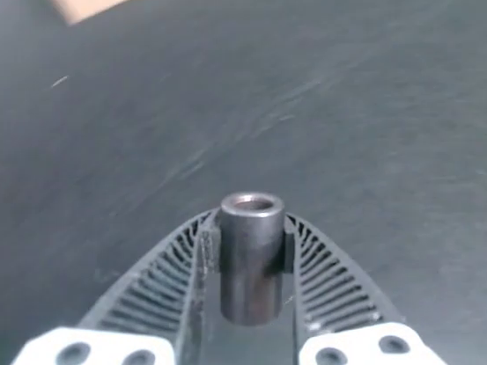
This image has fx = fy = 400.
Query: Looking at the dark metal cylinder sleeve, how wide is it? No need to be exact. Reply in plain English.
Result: The dark metal cylinder sleeve measures 20 mm across.
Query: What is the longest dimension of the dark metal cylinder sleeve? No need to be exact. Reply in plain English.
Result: Judging from the image, the dark metal cylinder sleeve is about 42 mm long.
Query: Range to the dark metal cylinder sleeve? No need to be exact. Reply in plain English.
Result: The dark metal cylinder sleeve has a depth from the camera of 120 mm.
